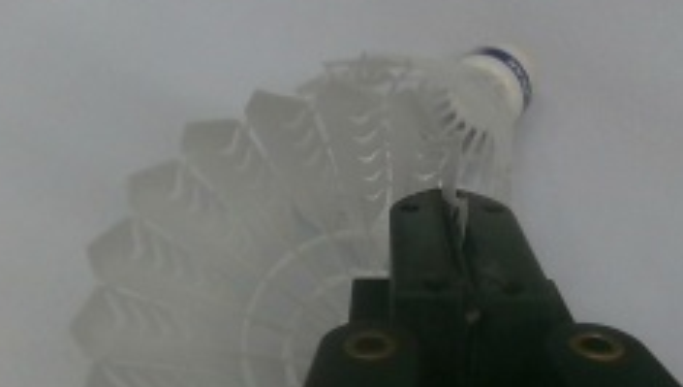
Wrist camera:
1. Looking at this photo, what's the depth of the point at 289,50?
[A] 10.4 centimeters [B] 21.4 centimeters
B
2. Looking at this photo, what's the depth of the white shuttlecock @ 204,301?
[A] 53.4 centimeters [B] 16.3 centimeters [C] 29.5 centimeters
B
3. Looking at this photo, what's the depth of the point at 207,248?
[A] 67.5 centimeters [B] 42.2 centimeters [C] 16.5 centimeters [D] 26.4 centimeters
C
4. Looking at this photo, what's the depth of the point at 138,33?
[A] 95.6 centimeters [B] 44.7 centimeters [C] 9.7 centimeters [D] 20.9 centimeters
D
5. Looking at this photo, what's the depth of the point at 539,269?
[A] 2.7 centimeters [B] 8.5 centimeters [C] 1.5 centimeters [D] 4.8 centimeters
B
